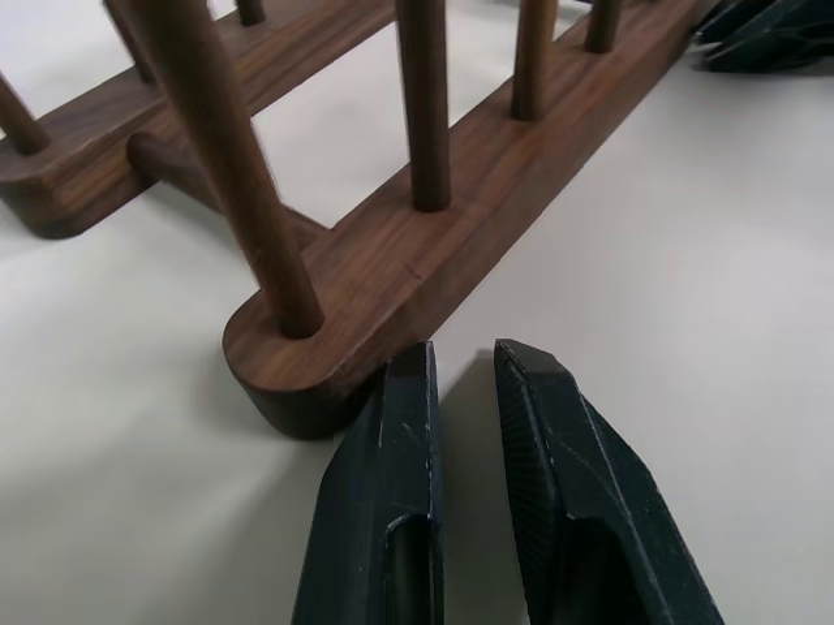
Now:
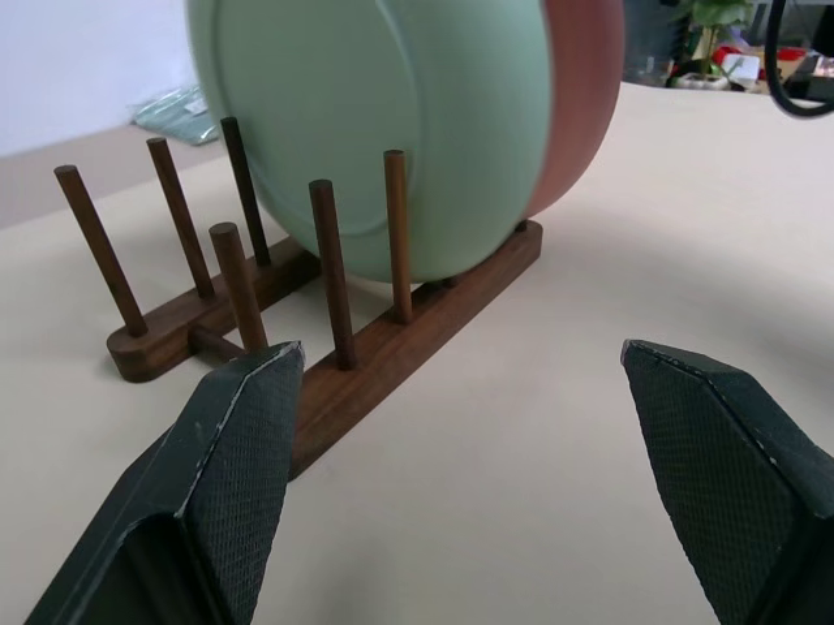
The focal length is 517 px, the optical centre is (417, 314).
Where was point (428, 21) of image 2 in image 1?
out of view
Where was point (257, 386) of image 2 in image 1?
on the gripper
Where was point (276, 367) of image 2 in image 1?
on the gripper
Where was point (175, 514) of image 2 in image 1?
on the gripper
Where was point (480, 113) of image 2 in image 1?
out of view
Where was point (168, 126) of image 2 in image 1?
out of view
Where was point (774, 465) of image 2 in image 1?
on the gripper
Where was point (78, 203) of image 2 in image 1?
out of view
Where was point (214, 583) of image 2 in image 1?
on the gripper
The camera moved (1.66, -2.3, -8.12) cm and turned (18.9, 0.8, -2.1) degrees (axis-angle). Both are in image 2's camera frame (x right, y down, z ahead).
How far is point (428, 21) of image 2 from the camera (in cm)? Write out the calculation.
Same point in image 1: out of view, so can't triangulate
Estimated depth: about 16.7 cm
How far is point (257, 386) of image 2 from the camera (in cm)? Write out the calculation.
Same point in image 1: it moves with the camera, so can't triangulate
Estimated depth: about 8.0 cm
